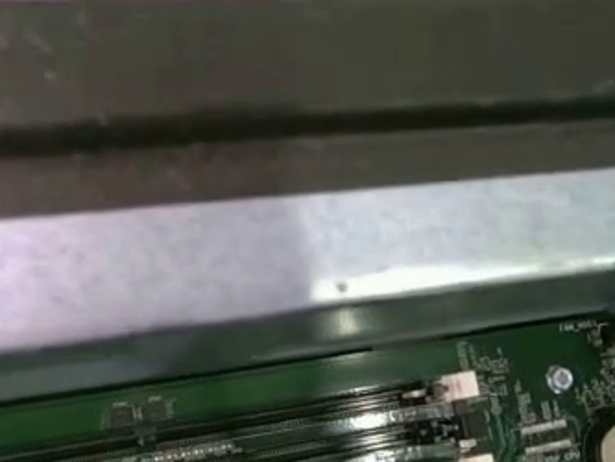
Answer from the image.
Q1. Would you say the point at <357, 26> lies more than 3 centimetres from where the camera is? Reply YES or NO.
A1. YES.

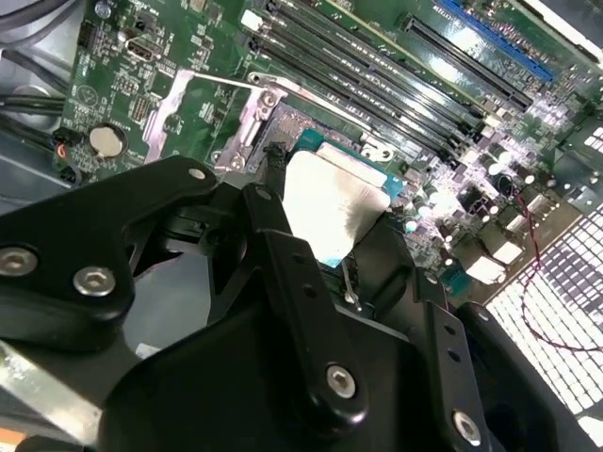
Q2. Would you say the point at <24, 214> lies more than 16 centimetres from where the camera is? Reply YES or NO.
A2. NO.

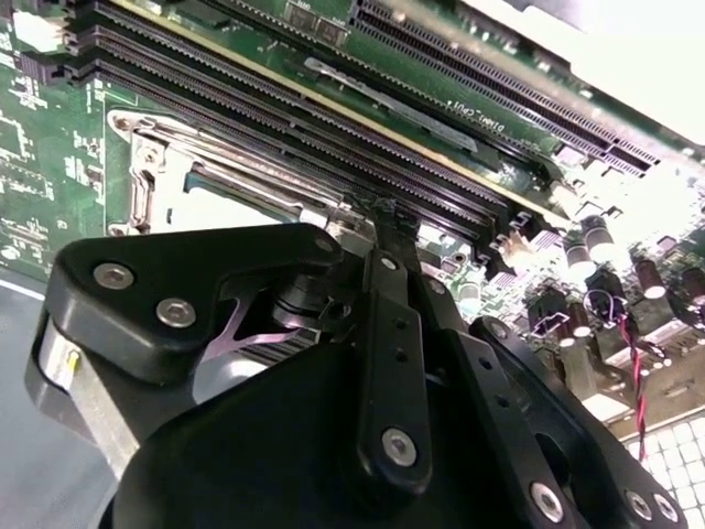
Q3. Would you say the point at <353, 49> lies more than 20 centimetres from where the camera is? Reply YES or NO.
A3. NO.

